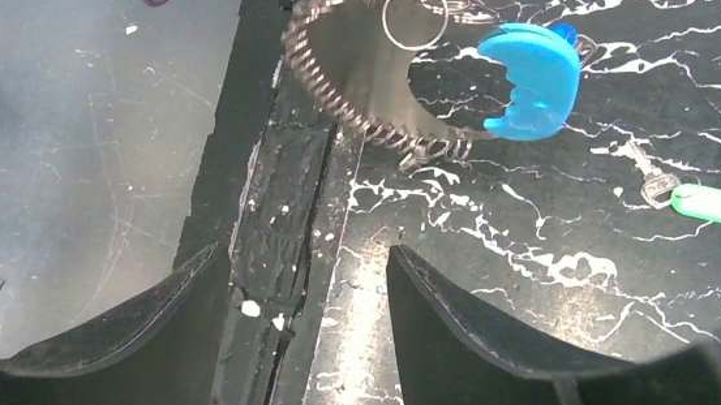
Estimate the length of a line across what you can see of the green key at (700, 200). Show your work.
Real size ≈ 2.2 cm
Edges: (697, 218), (704, 186)
Apparent size = √((704 - 697)² + (218 - 186)²) = 33 px
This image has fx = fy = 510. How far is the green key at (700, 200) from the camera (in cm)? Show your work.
Distance = focal length · real size / apparent size = 510 · 2.2 / 33 = 34.0 cm
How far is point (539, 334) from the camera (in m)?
0.084
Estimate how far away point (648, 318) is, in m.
0.345
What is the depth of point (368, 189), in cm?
42.8
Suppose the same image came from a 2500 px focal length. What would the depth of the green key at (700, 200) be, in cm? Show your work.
Distance = focal length · real size / apparent size = 2500 · 2.2 / 33 = 166.7 cm
